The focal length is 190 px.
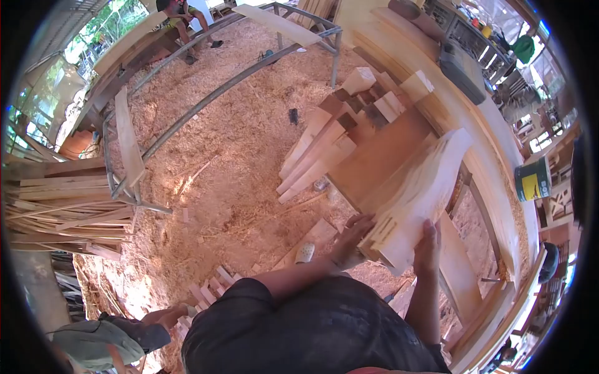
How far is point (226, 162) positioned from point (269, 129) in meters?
0.476

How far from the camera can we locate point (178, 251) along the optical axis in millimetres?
1362

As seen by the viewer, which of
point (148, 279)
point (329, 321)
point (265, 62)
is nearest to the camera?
point (329, 321)

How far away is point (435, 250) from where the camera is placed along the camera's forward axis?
29.4cm

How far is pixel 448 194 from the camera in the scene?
0.336 metres

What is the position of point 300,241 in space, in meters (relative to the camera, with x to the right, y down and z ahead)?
(0.018, 0.454, 1.396)

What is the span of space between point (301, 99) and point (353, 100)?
133.0cm

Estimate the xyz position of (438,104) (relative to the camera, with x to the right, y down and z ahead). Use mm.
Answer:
(497, -272, 501)

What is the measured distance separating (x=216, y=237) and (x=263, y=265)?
0.450 meters

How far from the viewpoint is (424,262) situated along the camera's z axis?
306 mm

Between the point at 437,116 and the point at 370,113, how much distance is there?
318 millimetres

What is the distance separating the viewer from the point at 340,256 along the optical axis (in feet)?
1.421

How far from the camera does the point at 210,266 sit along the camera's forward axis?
4.354ft

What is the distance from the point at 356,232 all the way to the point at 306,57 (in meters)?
2.205

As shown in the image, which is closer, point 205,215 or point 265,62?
point 265,62

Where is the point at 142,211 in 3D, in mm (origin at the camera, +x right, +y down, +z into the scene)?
(-1564, 304, 1441)

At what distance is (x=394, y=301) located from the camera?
1.249m

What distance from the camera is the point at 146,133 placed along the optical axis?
1.630 meters

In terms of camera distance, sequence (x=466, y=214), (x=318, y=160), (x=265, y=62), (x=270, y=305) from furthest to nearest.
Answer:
(x=466, y=214) → (x=265, y=62) → (x=318, y=160) → (x=270, y=305)

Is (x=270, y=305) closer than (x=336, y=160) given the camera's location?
Yes

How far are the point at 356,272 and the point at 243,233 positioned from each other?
93.3cm

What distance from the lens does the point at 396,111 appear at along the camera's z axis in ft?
1.653

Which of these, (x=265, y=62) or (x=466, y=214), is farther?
(x=466, y=214)
